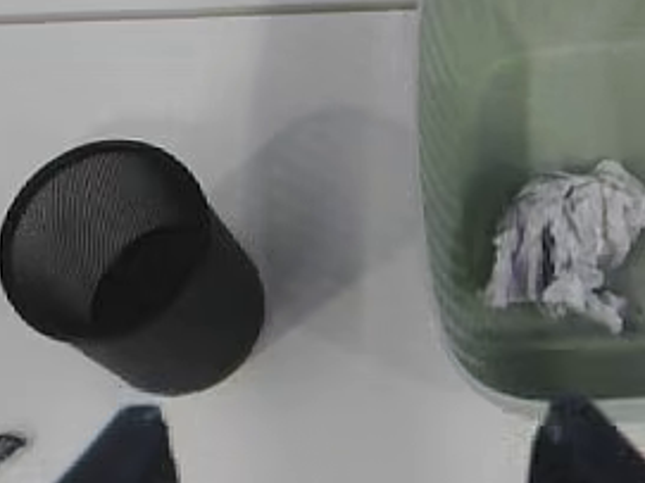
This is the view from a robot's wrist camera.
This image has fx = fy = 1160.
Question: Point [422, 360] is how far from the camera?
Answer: 51.0 cm

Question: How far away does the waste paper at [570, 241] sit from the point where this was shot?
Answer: 47.6 cm

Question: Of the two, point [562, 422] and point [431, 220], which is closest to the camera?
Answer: point [562, 422]

